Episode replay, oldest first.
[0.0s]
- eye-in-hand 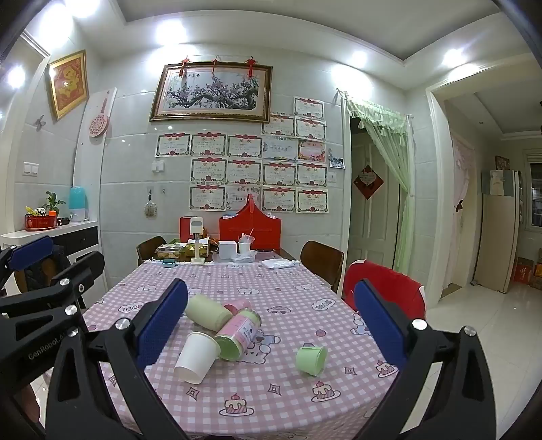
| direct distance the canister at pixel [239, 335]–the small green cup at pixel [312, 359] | 15 cm |
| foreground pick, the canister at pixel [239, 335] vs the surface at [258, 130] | the canister at pixel [239, 335] |
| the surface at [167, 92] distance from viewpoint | 136 cm |
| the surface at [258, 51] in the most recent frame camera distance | 148 cm |
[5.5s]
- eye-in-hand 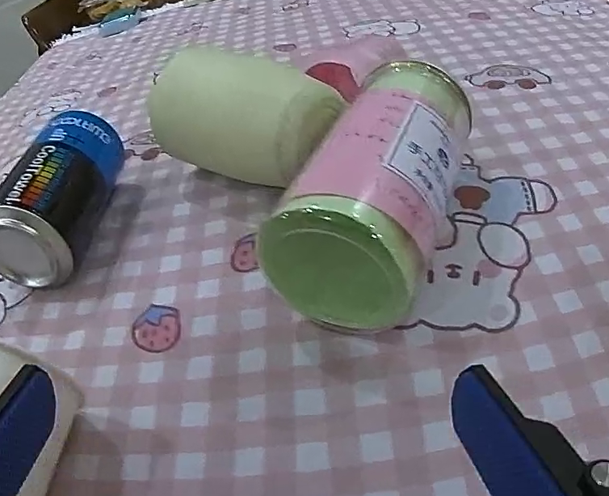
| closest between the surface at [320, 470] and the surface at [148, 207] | the surface at [320, 470] |
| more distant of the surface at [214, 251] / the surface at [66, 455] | the surface at [214, 251] |
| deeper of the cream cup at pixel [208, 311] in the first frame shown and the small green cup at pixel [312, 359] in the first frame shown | the cream cup |
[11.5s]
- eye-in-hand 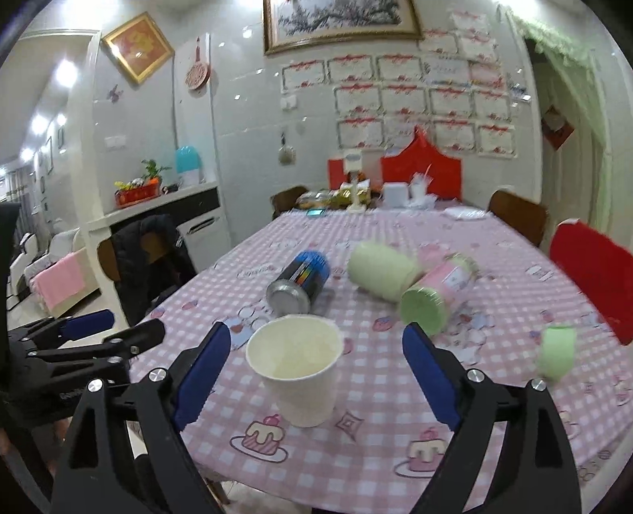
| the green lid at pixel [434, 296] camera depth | 25 cm |
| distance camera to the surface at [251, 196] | 159 cm |
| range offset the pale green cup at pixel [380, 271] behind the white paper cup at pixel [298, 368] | 14 cm |
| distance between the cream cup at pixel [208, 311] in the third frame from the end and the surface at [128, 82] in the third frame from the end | 206 cm |
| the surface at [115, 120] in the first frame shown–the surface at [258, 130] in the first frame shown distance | 130 cm |
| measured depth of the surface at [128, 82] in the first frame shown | 126 cm |
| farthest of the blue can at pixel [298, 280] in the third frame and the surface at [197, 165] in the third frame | the surface at [197, 165] in the third frame |
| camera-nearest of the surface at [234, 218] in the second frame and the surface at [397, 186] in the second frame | the surface at [397, 186] in the second frame |
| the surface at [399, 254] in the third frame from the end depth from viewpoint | 202 cm |
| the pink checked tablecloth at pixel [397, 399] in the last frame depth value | 21 cm |
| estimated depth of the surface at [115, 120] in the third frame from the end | 129 cm |
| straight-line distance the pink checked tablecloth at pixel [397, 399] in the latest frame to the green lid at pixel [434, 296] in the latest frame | 12 cm |
